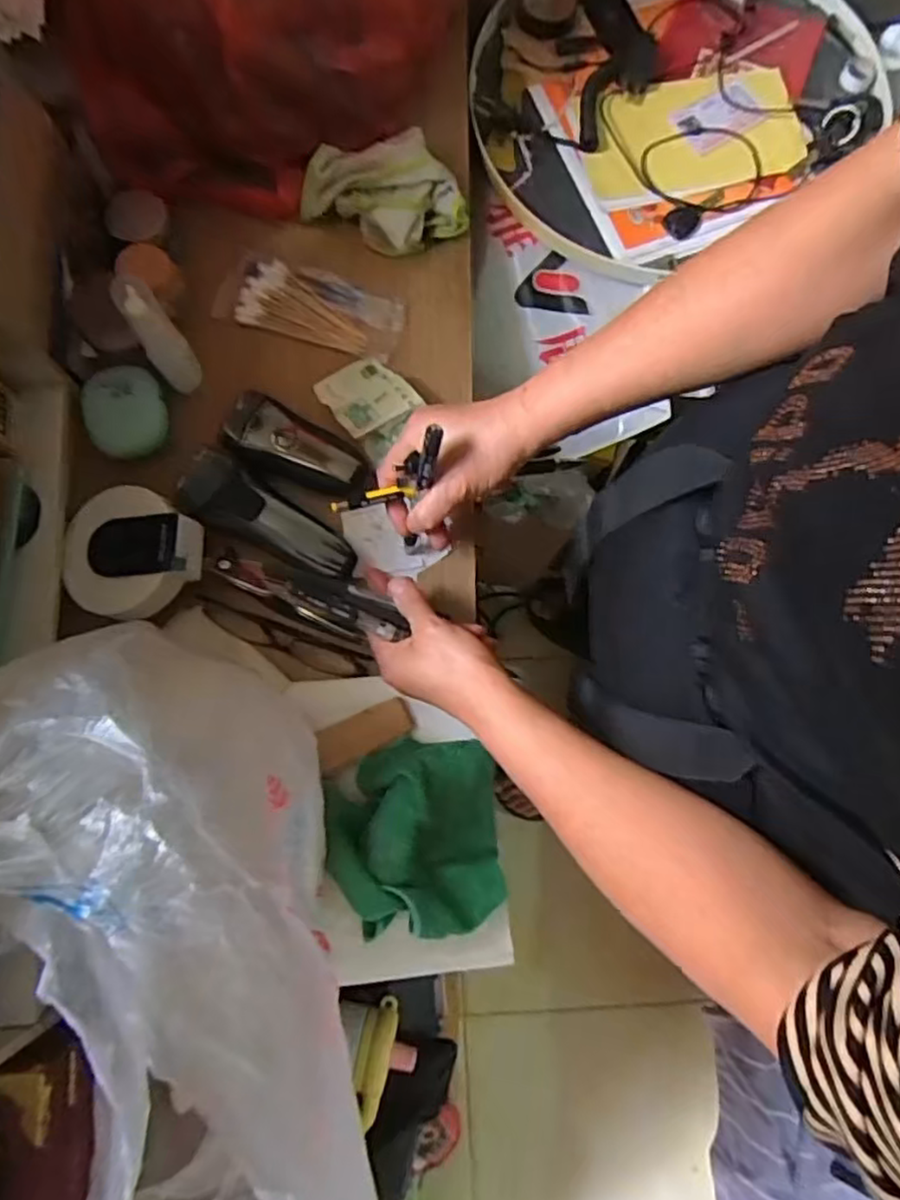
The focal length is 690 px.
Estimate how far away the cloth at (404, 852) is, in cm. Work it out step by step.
Edges: (415, 739), (416, 936)
Real span ≈ 13.4 cm
Span in the image = √((416 - 415)² + (936 - 739)²) = 197 px
Depth = focal length · real span / span in the image = 690 · 13.4 / 197 = 46.9 cm
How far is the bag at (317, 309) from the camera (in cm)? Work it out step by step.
Edges: (229, 283), (401, 332)
Real span ≈ 15.3 cm
Span in the image = √((401 - 229)² + (332 - 283)²) = 179 px
Depth = focal length · real span / span in the image = 690 · 15.3 / 179 = 59.0 cm
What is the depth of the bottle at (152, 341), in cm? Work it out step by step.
Edges: (114, 277), (196, 389)
Real span ≈ 10.5 cm
Span in the image = √((196 - 114)² + (389 - 277)²) = 139 px
Depth = focal length · real span / span in the image = 690 · 10.5 / 139 = 52.1 cm
